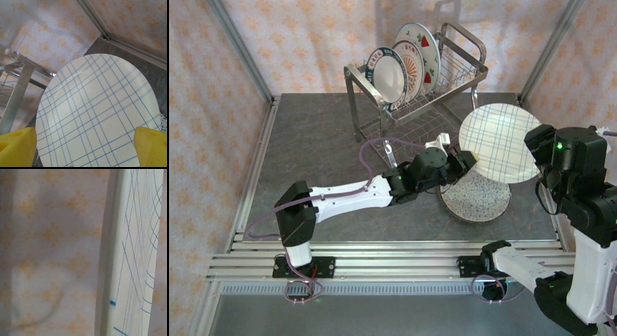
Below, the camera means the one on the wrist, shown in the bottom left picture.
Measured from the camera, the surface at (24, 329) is 54 centimetres away.
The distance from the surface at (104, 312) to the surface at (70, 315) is 47 centimetres.
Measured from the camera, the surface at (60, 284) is 53 centimetres away.
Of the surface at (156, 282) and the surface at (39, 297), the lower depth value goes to the surface at (156, 282).
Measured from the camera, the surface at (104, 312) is 6 centimetres away.
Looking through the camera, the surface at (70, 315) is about 51 centimetres away.
